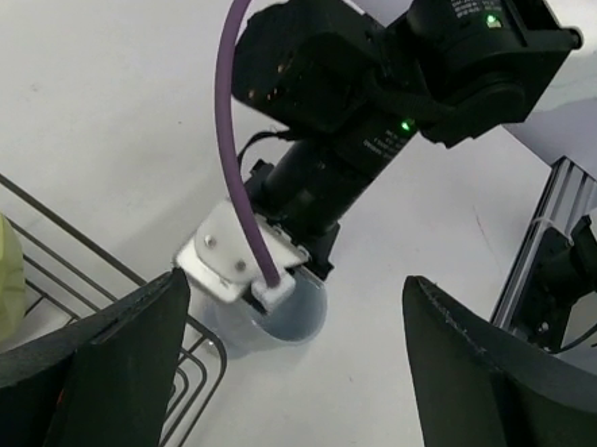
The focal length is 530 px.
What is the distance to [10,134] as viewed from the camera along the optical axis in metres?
0.517

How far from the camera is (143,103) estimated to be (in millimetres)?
600

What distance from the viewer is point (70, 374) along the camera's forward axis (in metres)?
0.082

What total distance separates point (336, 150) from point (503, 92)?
9.9 cm

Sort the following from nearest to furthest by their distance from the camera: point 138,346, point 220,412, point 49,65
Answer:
point 138,346 < point 220,412 < point 49,65

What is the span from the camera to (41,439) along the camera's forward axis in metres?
0.074

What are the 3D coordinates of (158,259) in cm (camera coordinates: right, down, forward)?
(-13.4, 3.5, 51.2)

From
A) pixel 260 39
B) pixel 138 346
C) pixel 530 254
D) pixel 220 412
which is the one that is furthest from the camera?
pixel 530 254

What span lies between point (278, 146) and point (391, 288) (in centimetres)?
21.6

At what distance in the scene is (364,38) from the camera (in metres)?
0.270

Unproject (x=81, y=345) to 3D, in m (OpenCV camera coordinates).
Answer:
(-0.037, 0.021, 0.092)

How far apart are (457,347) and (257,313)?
12.79 inches

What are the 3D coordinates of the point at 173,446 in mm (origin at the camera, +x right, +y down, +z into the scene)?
(-102, 183, 436)

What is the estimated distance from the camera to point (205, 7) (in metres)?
0.721

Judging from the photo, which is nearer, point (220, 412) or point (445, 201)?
point (220, 412)

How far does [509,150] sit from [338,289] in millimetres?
438

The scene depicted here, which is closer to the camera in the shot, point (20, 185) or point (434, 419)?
point (434, 419)

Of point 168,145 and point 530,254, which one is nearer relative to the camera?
point 168,145

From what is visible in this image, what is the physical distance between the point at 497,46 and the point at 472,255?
1.525 feet

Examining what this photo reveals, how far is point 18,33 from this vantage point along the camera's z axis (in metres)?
0.579

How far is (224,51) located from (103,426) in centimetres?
22.8

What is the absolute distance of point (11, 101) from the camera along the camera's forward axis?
53.5 cm

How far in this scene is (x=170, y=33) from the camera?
0.671m
